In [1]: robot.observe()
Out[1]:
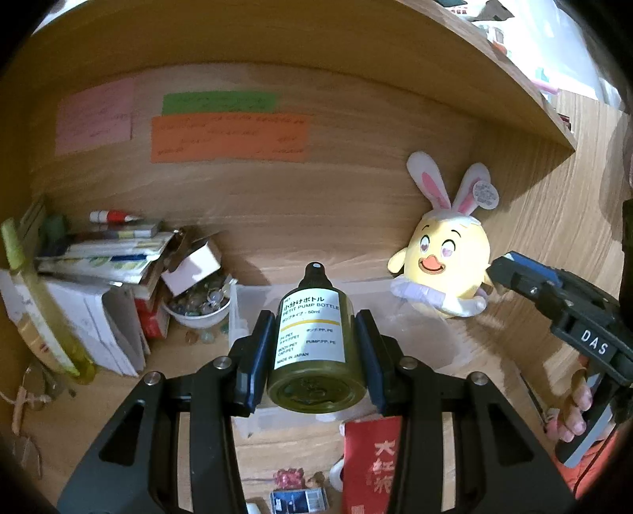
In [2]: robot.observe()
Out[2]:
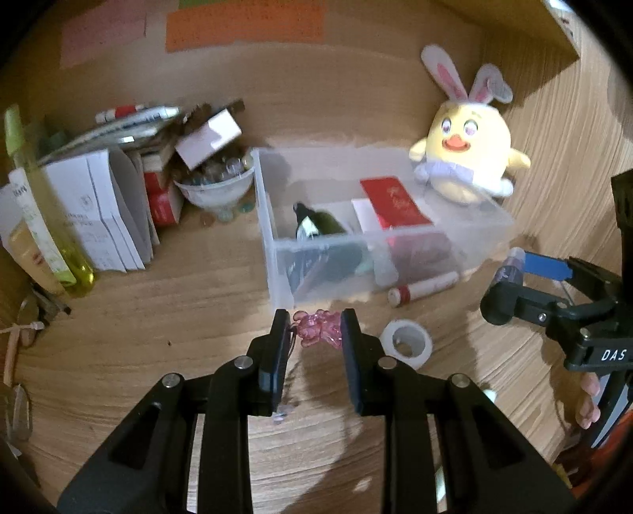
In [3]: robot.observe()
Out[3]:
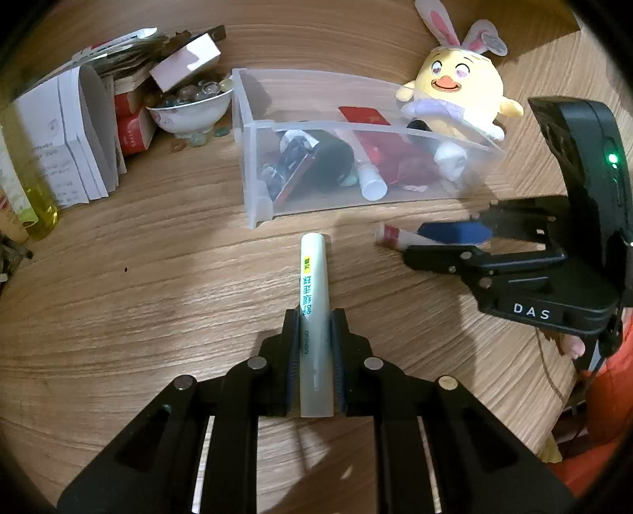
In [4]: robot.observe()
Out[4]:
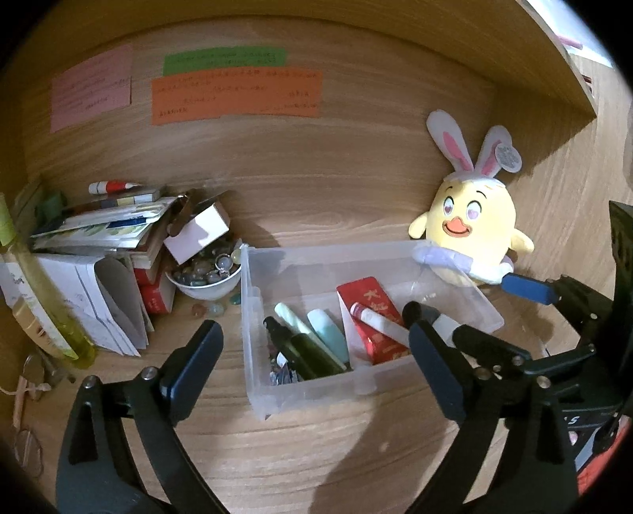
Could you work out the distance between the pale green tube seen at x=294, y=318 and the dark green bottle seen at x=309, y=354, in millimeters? 68
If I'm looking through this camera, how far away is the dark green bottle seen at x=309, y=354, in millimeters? 195
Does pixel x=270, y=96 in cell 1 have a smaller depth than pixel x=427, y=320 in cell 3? no
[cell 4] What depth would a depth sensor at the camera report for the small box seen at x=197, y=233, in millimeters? 241
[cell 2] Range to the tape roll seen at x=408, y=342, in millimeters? 177
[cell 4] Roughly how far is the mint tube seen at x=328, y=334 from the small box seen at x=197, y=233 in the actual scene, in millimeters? 177
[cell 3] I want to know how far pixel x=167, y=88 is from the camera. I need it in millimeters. 170
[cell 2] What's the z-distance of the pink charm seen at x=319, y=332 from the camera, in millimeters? 127
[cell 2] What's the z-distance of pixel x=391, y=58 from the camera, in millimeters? 270
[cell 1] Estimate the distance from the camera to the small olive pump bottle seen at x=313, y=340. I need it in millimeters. 89
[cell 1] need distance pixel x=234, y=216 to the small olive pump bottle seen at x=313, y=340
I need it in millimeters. 277
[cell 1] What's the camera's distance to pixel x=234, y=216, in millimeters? 325
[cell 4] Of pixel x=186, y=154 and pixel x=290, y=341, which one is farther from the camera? pixel x=186, y=154
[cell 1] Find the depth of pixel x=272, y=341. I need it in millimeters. 97
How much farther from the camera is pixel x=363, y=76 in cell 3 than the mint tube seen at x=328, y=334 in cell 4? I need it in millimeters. 62
